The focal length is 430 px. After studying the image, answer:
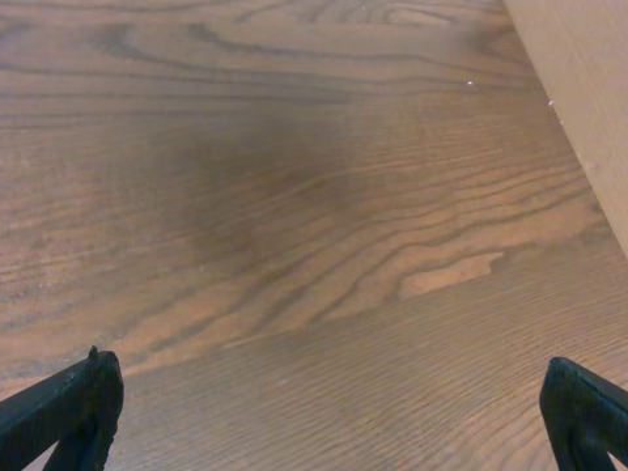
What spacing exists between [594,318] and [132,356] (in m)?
0.41

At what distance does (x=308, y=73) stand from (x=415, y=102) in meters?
0.12

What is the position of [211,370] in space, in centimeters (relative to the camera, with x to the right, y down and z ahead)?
(-7.1, 9.4, 29.7)

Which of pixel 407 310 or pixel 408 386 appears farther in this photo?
pixel 407 310

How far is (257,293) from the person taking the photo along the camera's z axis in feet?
1.06

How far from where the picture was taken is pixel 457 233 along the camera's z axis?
0.39m

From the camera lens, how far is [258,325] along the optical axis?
0.32 m

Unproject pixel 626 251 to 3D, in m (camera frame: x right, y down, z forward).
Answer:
(0.342, 0.018, 0.448)

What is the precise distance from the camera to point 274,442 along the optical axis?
0.959ft

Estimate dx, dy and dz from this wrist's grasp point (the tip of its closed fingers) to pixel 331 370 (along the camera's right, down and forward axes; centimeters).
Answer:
(1.0, 6.7, 22.4)

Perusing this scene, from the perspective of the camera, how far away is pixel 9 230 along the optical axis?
293 mm

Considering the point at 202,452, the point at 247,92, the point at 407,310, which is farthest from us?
the point at 247,92

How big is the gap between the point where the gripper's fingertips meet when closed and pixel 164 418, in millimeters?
228

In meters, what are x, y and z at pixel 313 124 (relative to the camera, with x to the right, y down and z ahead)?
(0.000, -0.102, 0.391)

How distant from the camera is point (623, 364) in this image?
39.6cm

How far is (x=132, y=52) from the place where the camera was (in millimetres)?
363

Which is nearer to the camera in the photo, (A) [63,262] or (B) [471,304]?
(A) [63,262]

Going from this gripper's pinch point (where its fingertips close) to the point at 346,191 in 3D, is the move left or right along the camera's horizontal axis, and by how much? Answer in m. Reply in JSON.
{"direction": "right", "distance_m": 0.025}

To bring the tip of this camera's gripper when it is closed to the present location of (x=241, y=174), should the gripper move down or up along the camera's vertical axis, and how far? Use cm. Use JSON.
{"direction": "up", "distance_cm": 8.5}

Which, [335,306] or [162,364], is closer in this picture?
[162,364]

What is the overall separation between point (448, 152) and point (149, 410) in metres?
0.34

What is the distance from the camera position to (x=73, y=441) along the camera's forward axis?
8.5cm

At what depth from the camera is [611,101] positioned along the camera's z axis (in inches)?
17.19

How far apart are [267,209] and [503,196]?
0.798 ft

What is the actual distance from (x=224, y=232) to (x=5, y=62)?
211 millimetres

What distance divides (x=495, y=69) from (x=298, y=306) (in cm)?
37.1

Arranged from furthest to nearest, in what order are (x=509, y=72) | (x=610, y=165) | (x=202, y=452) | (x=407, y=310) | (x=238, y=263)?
(x=509, y=72), (x=610, y=165), (x=407, y=310), (x=238, y=263), (x=202, y=452)
